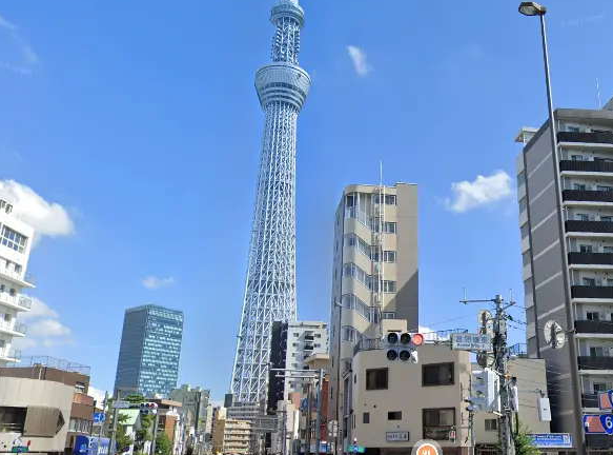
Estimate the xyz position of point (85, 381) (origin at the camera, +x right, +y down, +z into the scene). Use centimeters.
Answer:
(-2100, 1483, 6538)

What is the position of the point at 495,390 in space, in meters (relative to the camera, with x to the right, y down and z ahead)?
(5.53, 4.70, 18.03)

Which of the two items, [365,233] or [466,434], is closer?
[466,434]

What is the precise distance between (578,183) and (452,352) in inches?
798

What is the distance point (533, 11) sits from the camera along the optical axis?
45.3 feet

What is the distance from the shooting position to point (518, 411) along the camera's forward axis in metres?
47.3

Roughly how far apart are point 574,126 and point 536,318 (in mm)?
17969

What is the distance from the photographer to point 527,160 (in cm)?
6057

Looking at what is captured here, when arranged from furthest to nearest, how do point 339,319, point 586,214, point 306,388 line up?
point 306,388, point 339,319, point 586,214

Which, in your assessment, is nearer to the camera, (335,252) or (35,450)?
(35,450)

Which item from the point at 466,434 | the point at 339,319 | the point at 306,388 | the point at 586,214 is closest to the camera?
the point at 466,434

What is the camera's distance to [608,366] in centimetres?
4790

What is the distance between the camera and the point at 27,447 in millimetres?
49912

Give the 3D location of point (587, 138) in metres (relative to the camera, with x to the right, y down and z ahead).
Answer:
(25.47, -8.03, 54.32)

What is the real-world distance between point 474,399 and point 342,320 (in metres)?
42.6

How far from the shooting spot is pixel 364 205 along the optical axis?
210 feet

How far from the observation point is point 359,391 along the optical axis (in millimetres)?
50184

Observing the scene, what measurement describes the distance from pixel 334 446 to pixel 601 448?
75.4 feet

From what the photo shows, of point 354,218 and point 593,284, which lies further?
point 354,218

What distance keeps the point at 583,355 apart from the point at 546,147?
19.2 meters

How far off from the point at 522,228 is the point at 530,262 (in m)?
4.63

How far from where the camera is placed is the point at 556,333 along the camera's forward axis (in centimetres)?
1475

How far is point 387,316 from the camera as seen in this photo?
6115cm
